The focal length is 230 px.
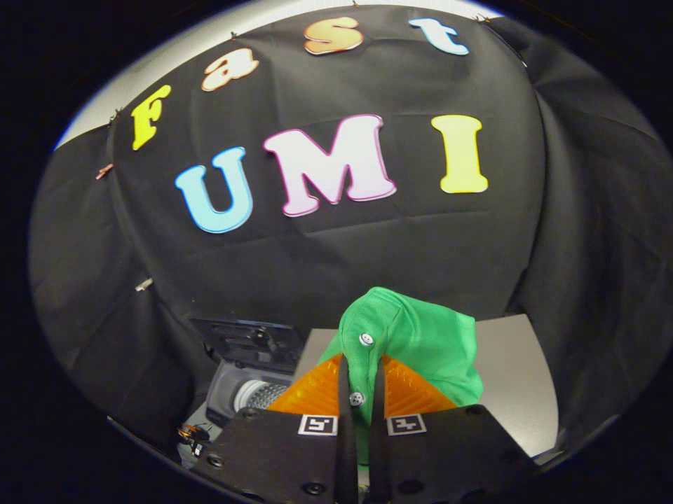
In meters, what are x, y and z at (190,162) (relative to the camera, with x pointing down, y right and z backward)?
(-0.382, -0.557, -0.667)

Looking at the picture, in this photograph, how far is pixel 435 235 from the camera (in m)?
0.732

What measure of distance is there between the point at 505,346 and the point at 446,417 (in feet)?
1.080

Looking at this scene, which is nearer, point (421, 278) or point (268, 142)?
point (268, 142)

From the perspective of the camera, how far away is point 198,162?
66.6 cm

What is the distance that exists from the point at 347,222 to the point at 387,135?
34.8 cm

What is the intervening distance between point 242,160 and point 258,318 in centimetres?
76.9

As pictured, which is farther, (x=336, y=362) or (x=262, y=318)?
(x=262, y=318)

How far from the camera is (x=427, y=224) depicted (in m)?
0.717

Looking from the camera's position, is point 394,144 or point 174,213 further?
point 174,213

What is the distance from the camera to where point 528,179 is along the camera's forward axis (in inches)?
22.04

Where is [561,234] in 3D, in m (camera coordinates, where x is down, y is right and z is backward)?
(-0.084, 0.775, -0.506)

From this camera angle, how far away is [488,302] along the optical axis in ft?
2.787

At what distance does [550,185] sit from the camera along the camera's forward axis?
491 millimetres

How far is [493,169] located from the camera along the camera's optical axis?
1.905 ft

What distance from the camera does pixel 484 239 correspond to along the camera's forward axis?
710 millimetres

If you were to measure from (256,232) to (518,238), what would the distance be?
38.92 inches
